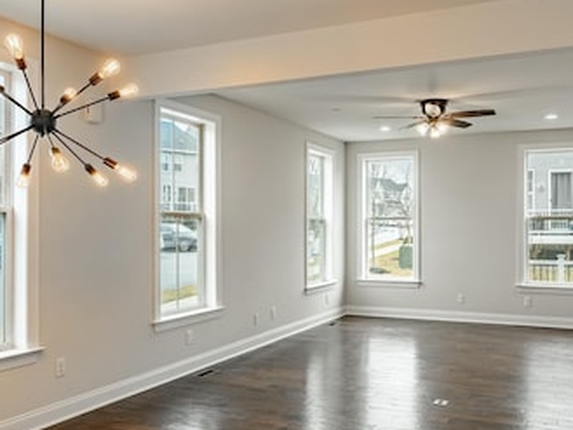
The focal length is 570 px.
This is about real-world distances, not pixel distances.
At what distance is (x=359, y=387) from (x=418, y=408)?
727mm

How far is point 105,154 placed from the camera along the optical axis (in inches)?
186

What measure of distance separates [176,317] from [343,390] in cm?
173

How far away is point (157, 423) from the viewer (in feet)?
13.6

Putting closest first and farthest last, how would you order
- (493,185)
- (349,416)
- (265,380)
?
(349,416) < (265,380) < (493,185)

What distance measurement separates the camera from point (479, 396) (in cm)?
451

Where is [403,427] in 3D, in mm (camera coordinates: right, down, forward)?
(831, 1505, 3872)

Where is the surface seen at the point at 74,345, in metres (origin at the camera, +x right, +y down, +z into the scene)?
(-1.59, 1.00, 4.44)

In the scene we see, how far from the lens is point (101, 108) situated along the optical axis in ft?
15.3

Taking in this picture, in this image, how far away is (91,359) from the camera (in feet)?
15.0

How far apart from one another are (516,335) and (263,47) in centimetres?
497

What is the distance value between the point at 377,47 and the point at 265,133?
10.4 feet

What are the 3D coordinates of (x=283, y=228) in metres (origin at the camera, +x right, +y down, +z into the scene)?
(-0.02, 0.19, 7.20)

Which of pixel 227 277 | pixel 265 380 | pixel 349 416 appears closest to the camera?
pixel 349 416

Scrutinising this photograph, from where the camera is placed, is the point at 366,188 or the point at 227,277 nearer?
the point at 227,277

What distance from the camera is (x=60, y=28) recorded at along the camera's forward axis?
4176mm

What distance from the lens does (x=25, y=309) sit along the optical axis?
411 centimetres

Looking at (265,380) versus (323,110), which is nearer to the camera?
(265,380)

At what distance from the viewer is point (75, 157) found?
443 centimetres

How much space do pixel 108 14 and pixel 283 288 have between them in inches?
163

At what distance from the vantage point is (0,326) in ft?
13.5

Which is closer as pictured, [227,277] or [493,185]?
[227,277]

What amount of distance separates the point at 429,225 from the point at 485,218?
0.82 m
